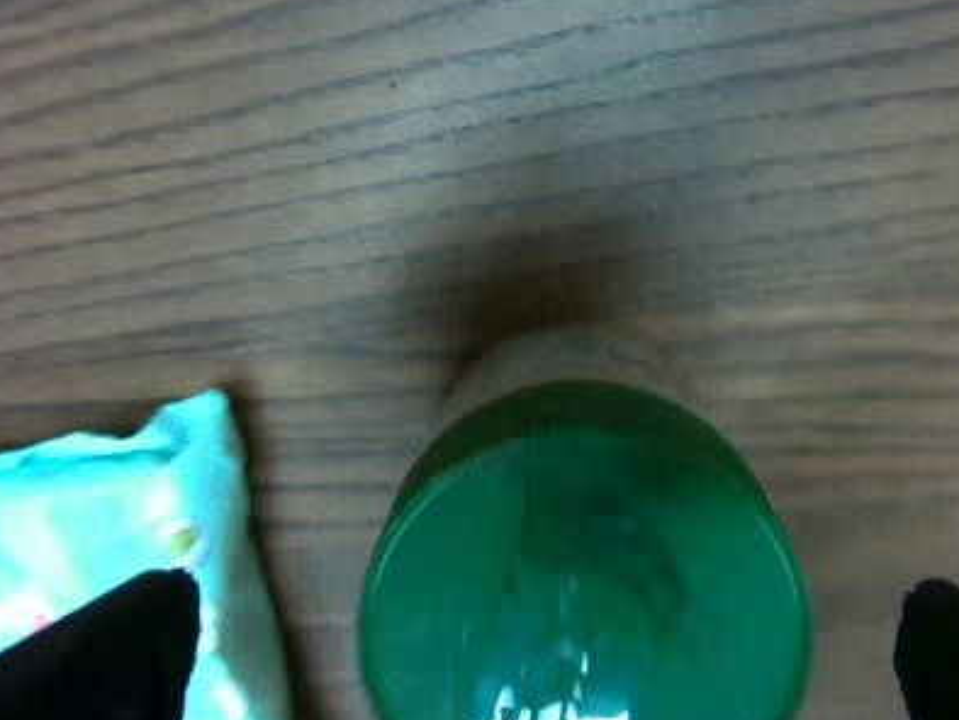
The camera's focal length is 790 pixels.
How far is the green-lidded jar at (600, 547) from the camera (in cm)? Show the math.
Physical size ≈ 5.6 cm
Opposite edges: (378, 547), (789, 547)
Size in pixels = 789 - 378 = 411 px
Depth = focal length · physical size / size in pixels = 790 · 5.6 / 411 = 10.8 cm
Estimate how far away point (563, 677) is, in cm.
10.6
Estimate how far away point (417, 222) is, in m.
0.186
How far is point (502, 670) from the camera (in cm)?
10.7
